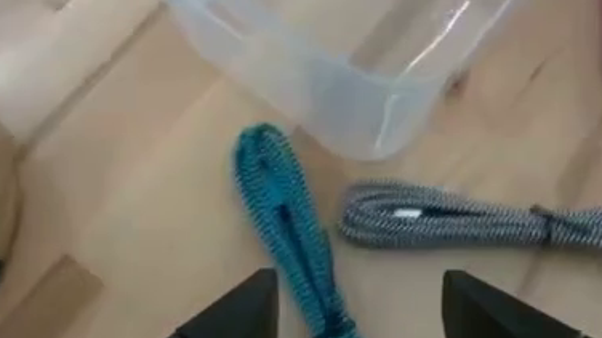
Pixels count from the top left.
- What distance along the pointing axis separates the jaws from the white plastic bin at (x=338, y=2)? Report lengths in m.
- It's 0.174 m.
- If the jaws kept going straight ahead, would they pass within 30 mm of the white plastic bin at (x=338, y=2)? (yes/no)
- No
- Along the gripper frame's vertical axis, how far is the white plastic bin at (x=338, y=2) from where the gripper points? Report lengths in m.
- You'd move 0.060 m up.
